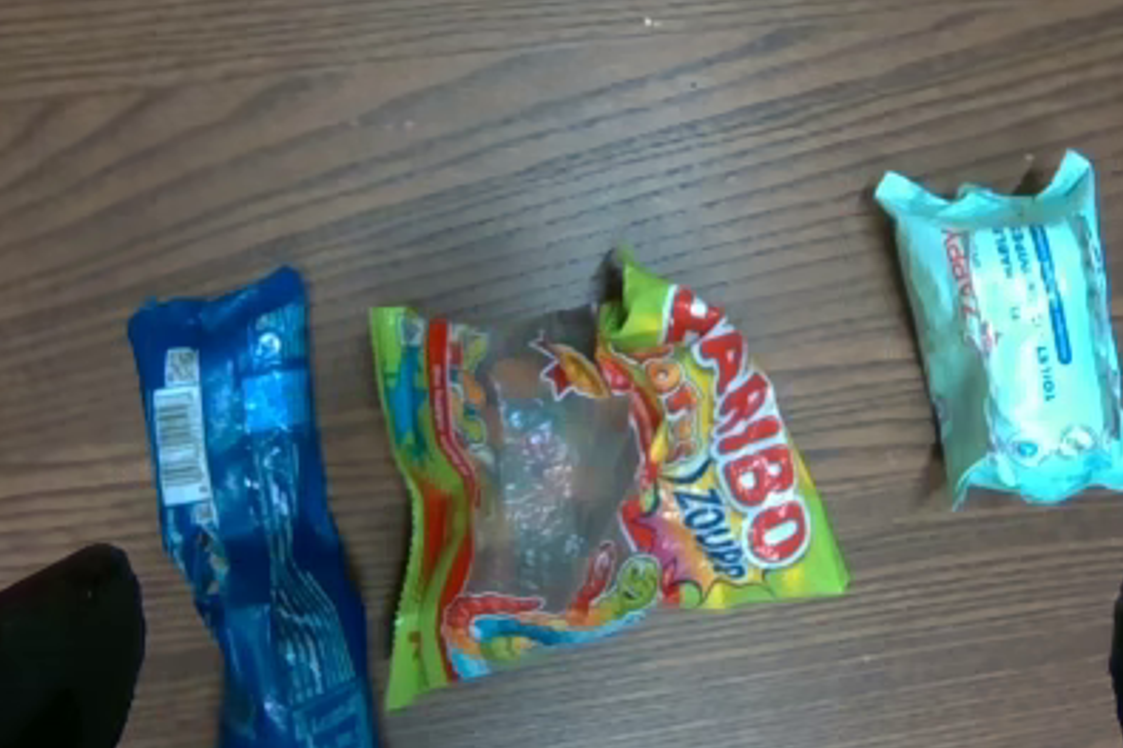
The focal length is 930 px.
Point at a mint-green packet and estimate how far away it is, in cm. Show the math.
Location: (1044, 439)
Opposite edges: (990, 192), (1067, 495)
Size in pixels = √((1067 - 990)² + (495 - 192)²) = 313 px
Real size ≈ 10.8 cm
Depth = focal length × real size / size in pixels = 930 × 10.8 / 313 = 32.1 cm
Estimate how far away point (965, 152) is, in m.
0.355
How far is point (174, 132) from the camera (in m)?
0.321
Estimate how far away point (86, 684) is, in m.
0.087
